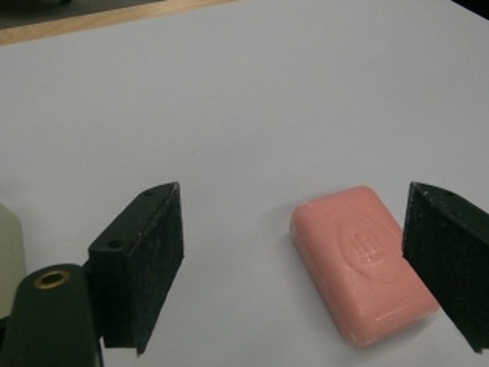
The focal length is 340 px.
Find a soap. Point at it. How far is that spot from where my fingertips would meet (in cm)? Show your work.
Where the fingertips would meet: at (286, 207), depth ~ 11.4 cm
Soap: at (364, 259), depth ~ 16.9 cm
Ahead = object depth - fingertip depth = 16.9 - 11.4 = 5.5 cm
Right of the fingertips ~ 4.4 cm
Down from the fingertips ~ 2.9 cm
Distance = sqrt(ahead**2 + right**2 + down**2) = sqrt(5.5**2 + 4.4**2 + 2.9**2) = 7.6 cm
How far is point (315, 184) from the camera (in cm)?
23.3
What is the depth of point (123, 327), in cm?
6.9
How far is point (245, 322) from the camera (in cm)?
17.3
